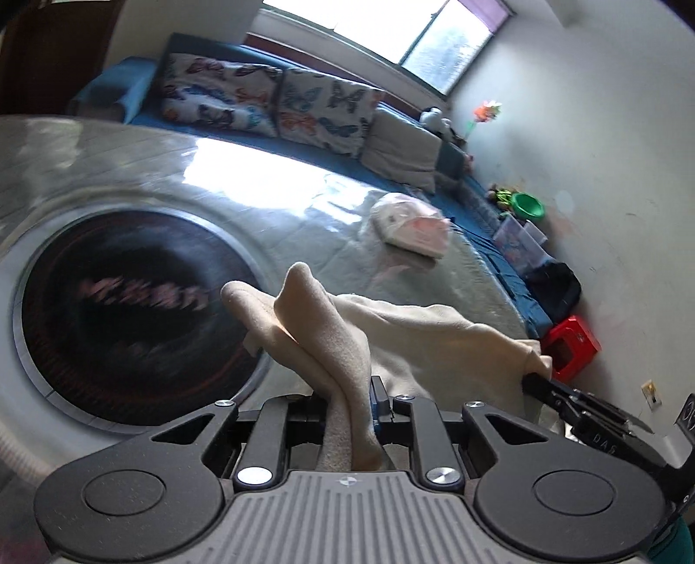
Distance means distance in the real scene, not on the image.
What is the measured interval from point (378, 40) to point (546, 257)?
2.24 metres

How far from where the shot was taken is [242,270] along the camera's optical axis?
30.1 centimetres

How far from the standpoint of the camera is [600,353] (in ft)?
5.30

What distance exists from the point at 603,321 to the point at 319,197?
2.05m

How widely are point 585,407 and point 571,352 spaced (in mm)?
1740

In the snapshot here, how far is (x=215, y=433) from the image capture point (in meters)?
0.07

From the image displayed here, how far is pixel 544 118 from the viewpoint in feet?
6.26

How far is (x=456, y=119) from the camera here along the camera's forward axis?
262.6 cm

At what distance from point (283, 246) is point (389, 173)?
177.7 centimetres

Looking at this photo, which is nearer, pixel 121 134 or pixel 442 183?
pixel 121 134

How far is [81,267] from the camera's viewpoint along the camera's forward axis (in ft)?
0.66

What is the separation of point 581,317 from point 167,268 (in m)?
2.27

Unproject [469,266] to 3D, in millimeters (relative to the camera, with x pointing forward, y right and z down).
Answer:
(619, 241, -79)

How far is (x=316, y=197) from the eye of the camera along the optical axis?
0.48 metres

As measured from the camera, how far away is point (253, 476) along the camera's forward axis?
0.06 meters

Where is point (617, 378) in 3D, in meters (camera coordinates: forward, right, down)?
(1.486, 1.703, 0.466)

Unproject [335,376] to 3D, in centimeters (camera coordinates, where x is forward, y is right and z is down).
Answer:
(11.2, -0.5, 2.5)

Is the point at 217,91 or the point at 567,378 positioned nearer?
the point at 217,91

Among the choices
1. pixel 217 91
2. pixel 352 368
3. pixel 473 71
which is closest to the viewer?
pixel 352 368

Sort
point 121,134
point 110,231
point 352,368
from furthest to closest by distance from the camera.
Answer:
point 121,134, point 110,231, point 352,368

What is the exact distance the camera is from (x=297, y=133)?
5.164 feet

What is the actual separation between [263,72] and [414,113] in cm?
137.5

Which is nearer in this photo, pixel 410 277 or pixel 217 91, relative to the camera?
pixel 410 277
